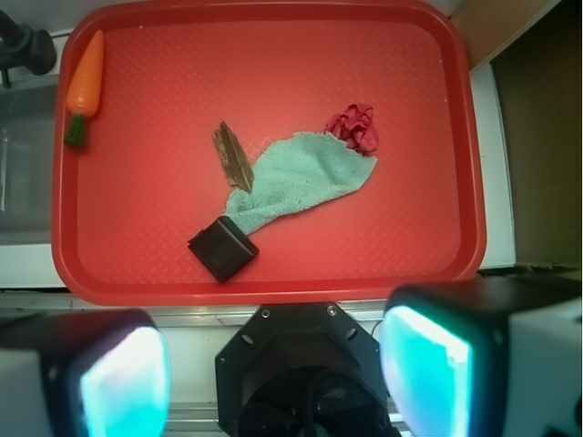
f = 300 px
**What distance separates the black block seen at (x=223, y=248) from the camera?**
26 centimeters.

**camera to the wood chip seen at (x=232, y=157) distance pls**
28 centimeters.

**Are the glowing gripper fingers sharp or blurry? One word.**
blurry

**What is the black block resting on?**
a red tray

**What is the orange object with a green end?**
a toy carrot

